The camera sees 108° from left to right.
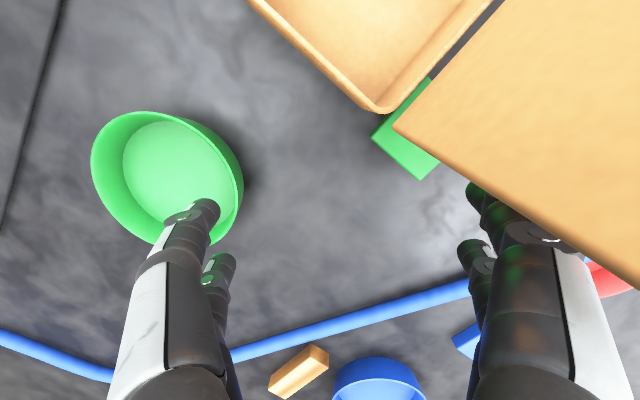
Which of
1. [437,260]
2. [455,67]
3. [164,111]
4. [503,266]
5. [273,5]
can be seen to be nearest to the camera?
[503,266]

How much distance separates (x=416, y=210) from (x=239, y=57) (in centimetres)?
18.1

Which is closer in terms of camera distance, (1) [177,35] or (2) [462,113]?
(2) [462,113]

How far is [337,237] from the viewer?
217mm

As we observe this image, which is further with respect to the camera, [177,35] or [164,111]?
[164,111]

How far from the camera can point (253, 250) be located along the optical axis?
22.8 cm

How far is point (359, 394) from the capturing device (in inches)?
11.58

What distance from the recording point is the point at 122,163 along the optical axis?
0.624 ft

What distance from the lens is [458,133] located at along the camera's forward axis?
0.077 metres

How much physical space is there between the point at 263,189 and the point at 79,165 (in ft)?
0.525

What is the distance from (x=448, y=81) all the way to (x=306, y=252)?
17.5cm

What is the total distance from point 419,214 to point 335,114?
0.111 m

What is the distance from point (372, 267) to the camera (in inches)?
9.00

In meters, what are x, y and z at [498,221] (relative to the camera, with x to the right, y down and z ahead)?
(0.063, 0.008, 0.083)

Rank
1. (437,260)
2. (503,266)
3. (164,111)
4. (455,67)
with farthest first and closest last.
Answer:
(437,260) → (164,111) → (455,67) → (503,266)

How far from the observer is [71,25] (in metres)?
0.162

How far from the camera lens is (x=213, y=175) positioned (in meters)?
0.190

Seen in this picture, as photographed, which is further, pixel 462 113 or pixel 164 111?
pixel 164 111

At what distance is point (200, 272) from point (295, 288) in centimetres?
17.5

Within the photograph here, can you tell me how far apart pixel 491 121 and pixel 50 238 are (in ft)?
1.200

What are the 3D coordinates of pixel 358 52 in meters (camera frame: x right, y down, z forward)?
(0.026, -0.099, 0.157)

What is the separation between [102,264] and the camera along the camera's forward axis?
24.5 centimetres

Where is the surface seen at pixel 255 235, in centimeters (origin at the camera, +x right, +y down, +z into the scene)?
(-6.1, 3.3, 22.1)
